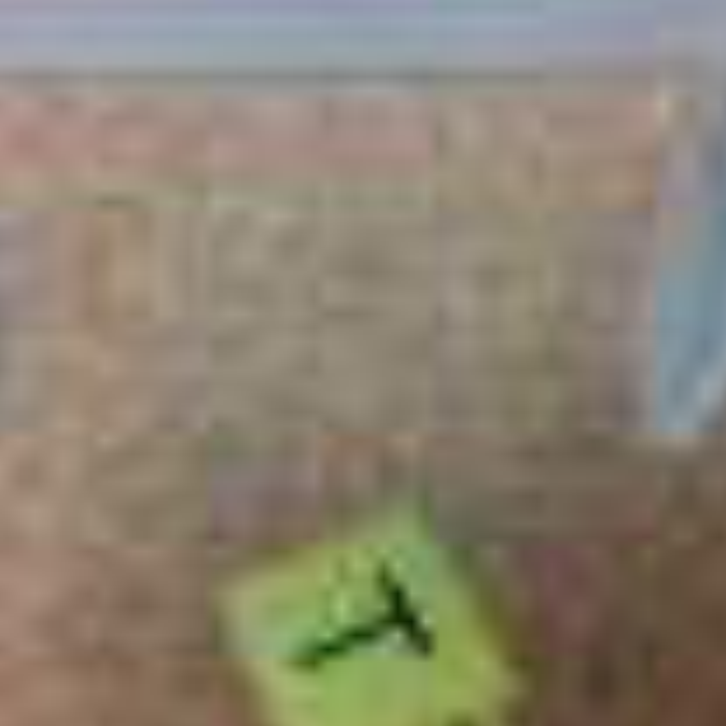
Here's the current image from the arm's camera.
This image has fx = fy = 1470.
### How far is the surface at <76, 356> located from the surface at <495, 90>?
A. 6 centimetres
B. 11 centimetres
B

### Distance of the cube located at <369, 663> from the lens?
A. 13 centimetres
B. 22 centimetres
B

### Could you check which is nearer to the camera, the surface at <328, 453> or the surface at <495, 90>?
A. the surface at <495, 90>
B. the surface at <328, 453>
B

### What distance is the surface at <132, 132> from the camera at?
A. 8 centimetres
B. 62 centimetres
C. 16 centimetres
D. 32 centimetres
D

